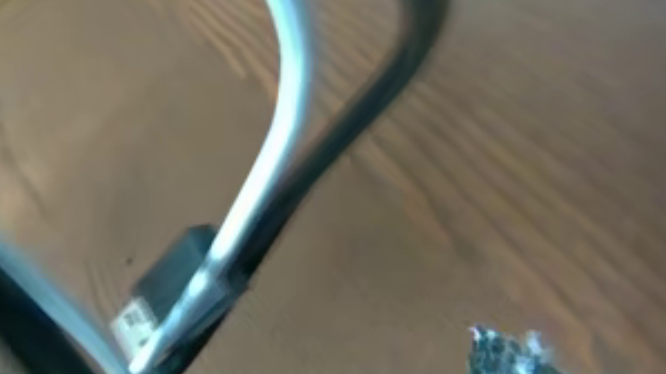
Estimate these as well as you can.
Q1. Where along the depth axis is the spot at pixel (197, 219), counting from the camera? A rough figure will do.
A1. Roughly 472 mm.

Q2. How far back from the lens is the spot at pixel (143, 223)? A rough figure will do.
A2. Roughly 491 mm.

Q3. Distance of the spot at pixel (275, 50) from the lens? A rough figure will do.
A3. Roughly 546 mm.

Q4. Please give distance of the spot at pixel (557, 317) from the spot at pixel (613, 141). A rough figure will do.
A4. Roughly 98 mm.

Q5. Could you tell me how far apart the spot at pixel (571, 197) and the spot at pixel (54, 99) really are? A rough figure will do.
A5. Roughly 468 mm.

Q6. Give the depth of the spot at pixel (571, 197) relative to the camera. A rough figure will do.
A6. Roughly 378 mm.

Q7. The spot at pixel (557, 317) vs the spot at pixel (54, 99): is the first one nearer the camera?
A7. Yes.

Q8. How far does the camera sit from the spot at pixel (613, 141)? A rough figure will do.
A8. Roughly 388 mm.

